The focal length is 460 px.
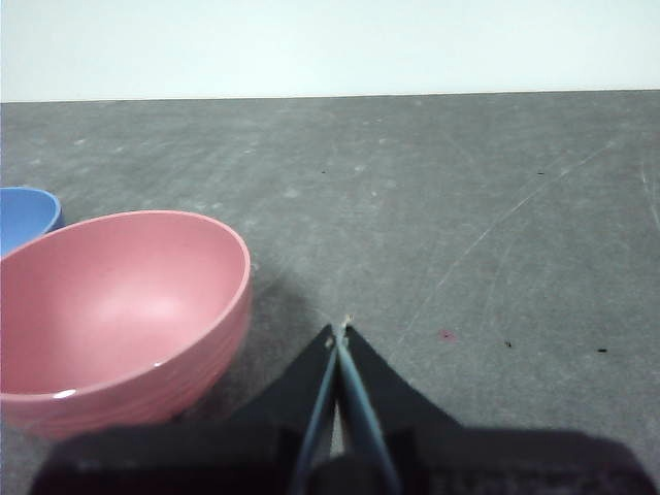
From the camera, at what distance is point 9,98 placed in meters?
0.864

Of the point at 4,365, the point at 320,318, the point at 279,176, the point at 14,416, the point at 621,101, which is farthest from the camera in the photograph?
the point at 621,101

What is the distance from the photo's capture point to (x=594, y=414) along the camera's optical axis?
0.792ft

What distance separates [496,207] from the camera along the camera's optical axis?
1.382 feet

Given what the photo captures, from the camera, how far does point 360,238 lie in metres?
0.397

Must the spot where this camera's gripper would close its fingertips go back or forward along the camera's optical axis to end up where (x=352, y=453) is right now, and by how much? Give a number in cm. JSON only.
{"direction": "back", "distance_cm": 2.9}

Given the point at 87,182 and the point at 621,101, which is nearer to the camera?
the point at 87,182

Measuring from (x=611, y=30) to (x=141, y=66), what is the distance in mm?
726

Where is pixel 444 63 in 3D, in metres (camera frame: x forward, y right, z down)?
(0.710, 0.162, -0.278)

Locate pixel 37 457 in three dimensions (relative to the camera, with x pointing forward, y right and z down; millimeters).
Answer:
(243, -157, 111)

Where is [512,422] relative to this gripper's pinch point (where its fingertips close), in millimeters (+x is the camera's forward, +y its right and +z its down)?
(108, 90, 65)

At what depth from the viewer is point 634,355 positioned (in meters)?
0.271

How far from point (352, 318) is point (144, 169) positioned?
367mm

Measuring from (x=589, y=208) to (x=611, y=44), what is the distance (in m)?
0.393

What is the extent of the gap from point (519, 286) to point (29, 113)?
0.838m

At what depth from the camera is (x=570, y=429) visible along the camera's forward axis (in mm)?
236

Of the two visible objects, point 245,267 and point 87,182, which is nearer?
point 245,267

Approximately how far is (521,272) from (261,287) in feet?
0.631

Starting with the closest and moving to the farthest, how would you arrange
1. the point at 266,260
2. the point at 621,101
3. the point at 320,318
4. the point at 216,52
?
the point at 320,318 < the point at 266,260 < the point at 621,101 < the point at 216,52

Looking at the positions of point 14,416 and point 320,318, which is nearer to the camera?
point 14,416

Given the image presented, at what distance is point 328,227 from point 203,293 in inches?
5.77

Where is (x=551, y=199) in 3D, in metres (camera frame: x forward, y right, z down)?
(0.426, 0.194, -0.042)

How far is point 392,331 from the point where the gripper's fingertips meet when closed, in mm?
174

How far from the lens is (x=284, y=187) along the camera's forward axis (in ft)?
1.613

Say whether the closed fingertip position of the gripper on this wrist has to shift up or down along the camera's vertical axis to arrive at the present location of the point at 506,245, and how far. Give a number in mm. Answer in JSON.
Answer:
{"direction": "up", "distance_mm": 26}

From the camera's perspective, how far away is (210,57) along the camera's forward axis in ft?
2.504

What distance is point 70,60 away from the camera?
0.803 metres
